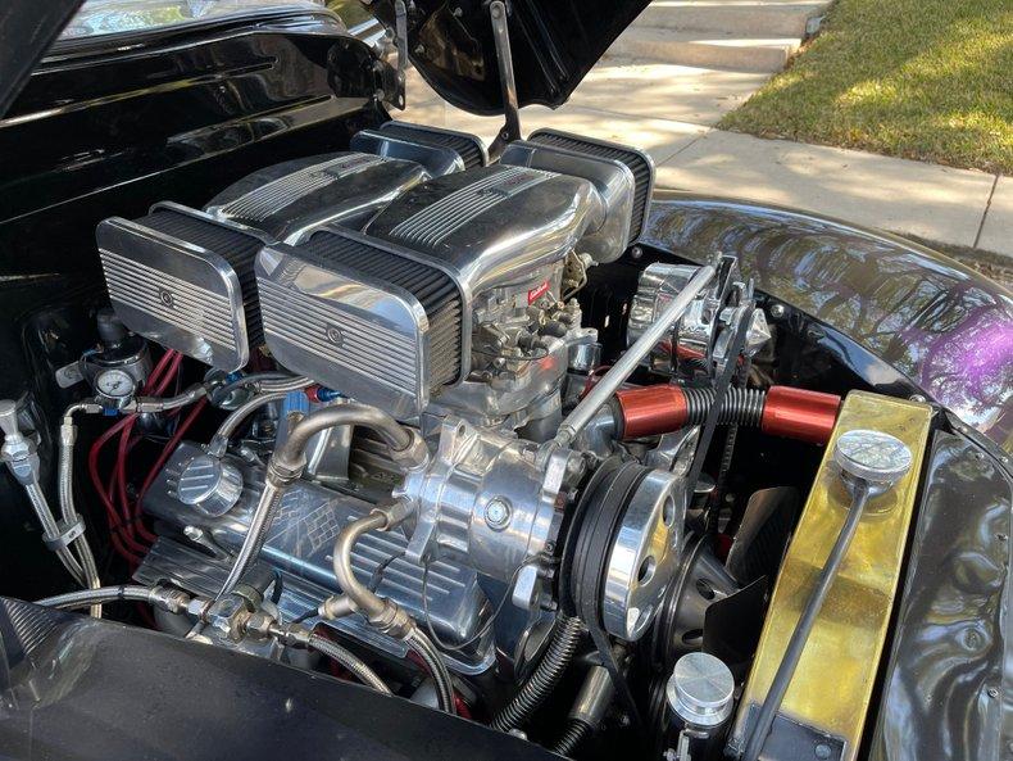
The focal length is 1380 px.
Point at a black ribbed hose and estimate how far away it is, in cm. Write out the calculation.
Position in the image: (543, 675)
Endpoints: (504, 730), (580, 620)
Apparent span = sqrt((580 - 504)^2 + (730 - 620)^2) = 134 px
Physical span ≈ 14.2 cm
Distance = focal length * physical span / apparent span = 1380 * 14.2 / 134 = 146.2 cm
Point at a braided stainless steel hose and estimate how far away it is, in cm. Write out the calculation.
Position in the image: (349, 662)
Endpoints: (309, 635), (391, 693)
Apparent span = sqrt((391 - 309)^2 + (693 - 635)^2) = 100 px
Physical span ≈ 10.1 cm
Distance = focal length * physical span / apparent span = 1380 * 10.1 / 100 = 139.4 cm
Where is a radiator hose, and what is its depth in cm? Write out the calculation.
Position in the image: (732, 410)
Endpoints: (612, 407), (835, 412)
Apparent span = sqrt((835 - 612)^2 + (412 - 407)^2) = 223 px
Physical span ≈ 26.2 cm
Distance = focal length * physical span / apparent span = 1380 * 26.2 / 223 = 162.1 cm
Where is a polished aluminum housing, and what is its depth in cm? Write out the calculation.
Position in the image: (314, 564)
Endpoints: (145, 502), (486, 617)
Apparent span = sqrt((486 - 145)^2 + (617 - 502)^2) = 360 px
Physical span ≈ 40.7 cm
Distance = focal length * physical span / apparent span = 1380 * 40.7 / 360 = 156.0 cm
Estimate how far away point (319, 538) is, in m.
1.55
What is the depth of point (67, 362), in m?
1.55
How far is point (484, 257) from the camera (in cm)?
138.5
